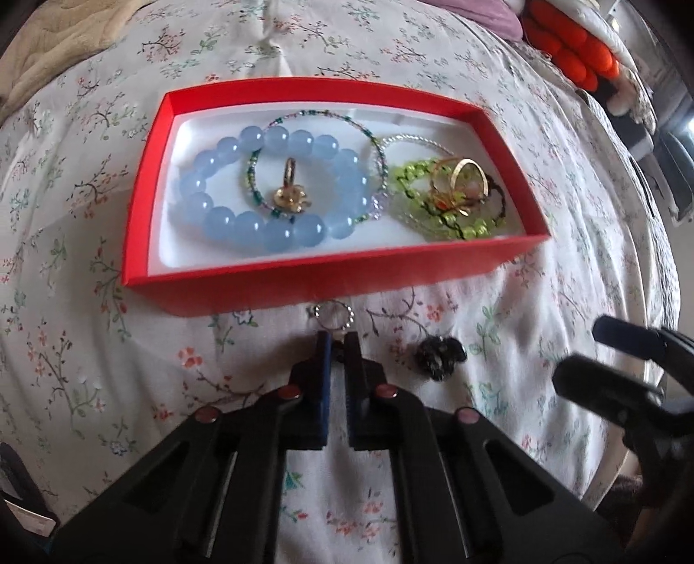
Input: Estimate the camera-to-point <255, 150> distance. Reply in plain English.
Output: I'd say 10.3 centimeters.
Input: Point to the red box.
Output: <303, 284>
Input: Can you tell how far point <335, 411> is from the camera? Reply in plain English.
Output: It's roughly 11.6 centimeters from the lens.
